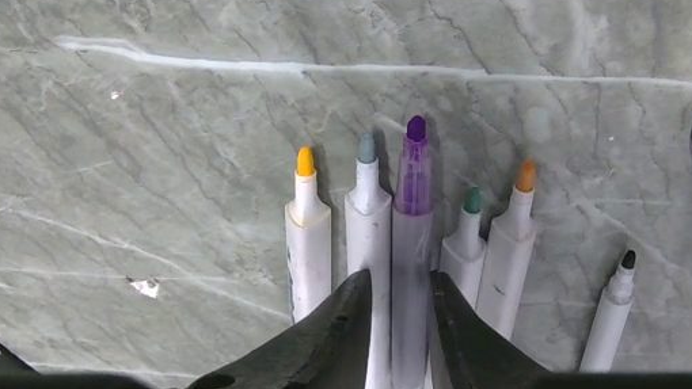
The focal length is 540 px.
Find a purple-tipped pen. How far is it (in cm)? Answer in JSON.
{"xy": [413, 220], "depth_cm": 14.3}
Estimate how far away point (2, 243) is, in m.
0.165
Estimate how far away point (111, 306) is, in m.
0.181
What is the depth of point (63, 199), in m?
0.153
